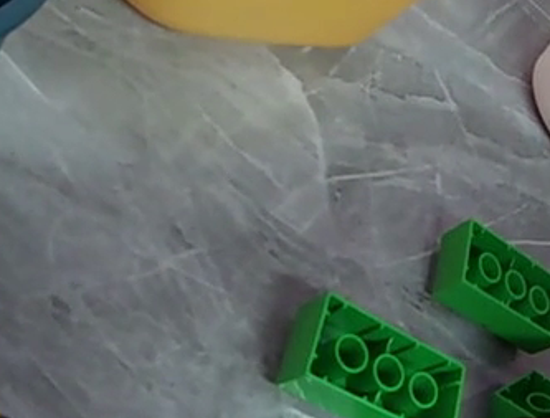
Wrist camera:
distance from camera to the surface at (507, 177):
34.4 cm
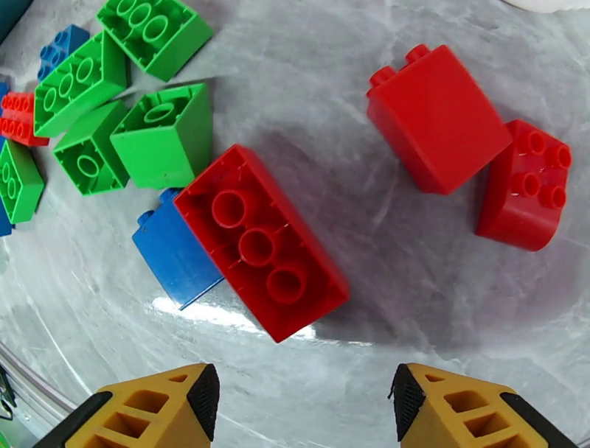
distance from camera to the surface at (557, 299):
10.9 cm
